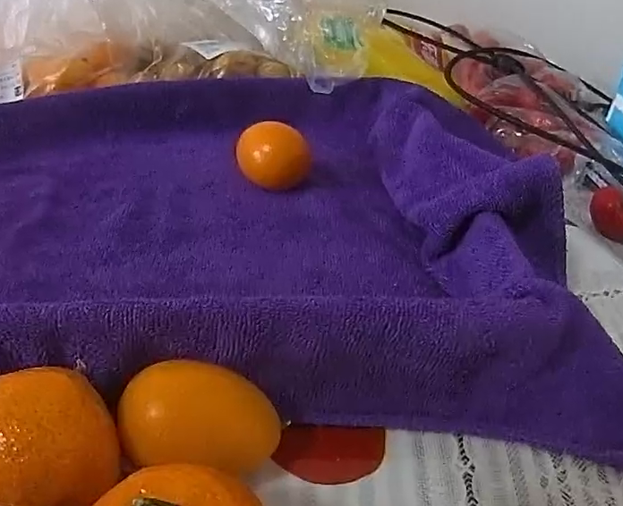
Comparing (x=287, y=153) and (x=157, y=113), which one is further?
(x=157, y=113)

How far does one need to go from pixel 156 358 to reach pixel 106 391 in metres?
0.02

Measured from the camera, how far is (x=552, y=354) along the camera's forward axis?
0.14 m

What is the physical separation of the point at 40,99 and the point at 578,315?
11.52 inches

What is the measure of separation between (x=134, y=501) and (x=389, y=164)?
0.20 metres

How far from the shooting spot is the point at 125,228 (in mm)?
225

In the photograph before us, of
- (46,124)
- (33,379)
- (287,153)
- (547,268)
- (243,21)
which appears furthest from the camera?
(243,21)

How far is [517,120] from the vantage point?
290 mm

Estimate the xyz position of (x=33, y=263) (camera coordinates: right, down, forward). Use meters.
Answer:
(-0.111, 0.000, 0.204)

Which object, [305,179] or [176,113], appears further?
[176,113]

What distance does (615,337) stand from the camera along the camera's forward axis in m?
0.20

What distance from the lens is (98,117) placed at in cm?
29.8

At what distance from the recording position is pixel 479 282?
0.18 m

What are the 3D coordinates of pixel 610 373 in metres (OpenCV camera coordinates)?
(0.093, 0.029, 0.150)

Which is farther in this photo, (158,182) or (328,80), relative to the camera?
(328,80)

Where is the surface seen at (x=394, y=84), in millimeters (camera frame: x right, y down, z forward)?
(49, -95, 296)

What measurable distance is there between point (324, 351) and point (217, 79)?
0.692 ft

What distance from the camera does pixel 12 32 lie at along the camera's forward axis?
1.040ft

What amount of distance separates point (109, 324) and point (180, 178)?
14.3cm

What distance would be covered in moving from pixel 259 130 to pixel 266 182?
25 millimetres

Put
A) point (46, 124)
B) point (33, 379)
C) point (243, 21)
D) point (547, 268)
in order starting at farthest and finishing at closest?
point (243, 21), point (46, 124), point (547, 268), point (33, 379)

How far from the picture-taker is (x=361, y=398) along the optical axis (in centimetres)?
14.6

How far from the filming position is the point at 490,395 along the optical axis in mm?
148
